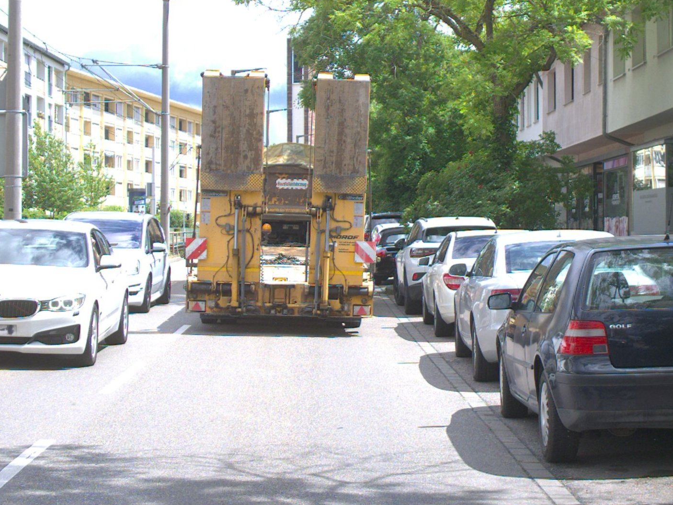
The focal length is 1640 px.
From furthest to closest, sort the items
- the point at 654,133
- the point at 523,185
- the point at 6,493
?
the point at 654,133 > the point at 523,185 > the point at 6,493

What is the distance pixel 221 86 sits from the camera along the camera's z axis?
2140 cm

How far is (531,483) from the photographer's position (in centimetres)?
1017

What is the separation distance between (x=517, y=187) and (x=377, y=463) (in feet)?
76.7

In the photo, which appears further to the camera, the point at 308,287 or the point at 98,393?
the point at 308,287

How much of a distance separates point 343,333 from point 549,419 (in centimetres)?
1188

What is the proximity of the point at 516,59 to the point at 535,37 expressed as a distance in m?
0.60

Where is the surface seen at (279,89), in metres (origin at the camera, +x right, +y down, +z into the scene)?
(-0.75, -2.11, 21.46)

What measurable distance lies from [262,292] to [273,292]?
160 millimetres

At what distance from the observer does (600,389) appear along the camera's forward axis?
10.1 m

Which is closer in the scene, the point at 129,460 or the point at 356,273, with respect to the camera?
the point at 129,460

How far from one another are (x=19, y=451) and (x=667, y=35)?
87.1 ft

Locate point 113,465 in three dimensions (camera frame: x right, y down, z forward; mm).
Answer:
(-1416, 1347, 10400)

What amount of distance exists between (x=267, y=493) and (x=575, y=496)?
5.90 feet

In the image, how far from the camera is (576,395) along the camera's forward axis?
10.3 meters

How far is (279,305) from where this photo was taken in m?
21.7

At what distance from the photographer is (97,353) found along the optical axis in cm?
1669

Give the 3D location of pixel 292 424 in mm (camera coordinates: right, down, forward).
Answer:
(-340, 1329, 12784)

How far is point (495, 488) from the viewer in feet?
32.4

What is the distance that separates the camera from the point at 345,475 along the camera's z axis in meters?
10.3

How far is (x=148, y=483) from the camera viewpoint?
31.7 feet

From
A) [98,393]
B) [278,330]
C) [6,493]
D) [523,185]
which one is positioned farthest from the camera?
[523,185]

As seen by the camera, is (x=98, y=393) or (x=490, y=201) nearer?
(x=98, y=393)
